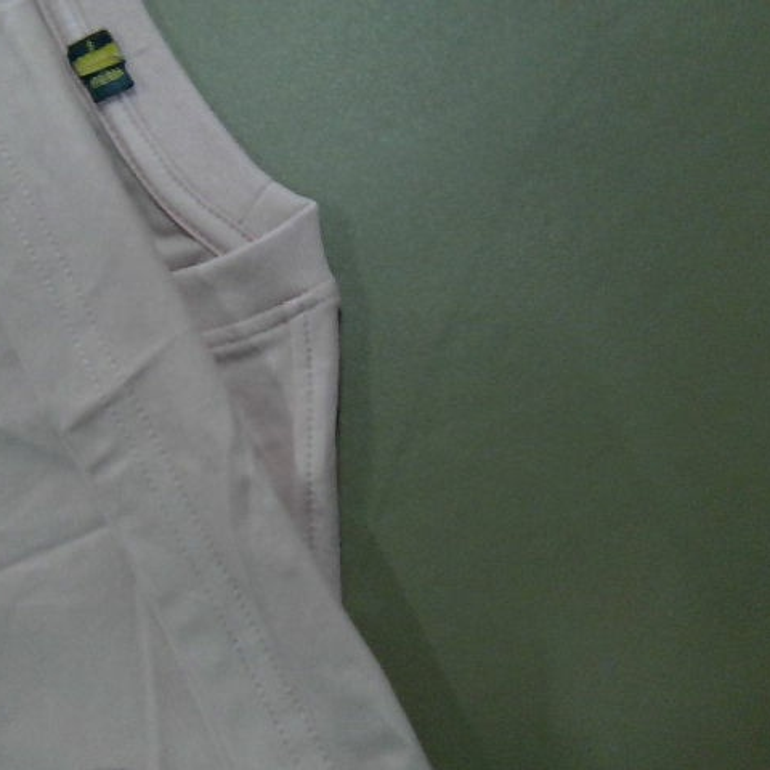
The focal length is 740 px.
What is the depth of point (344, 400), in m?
0.179
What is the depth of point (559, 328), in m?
0.175
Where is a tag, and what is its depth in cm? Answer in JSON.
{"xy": [95, 56], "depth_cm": 18.5}
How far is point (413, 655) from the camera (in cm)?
17.4
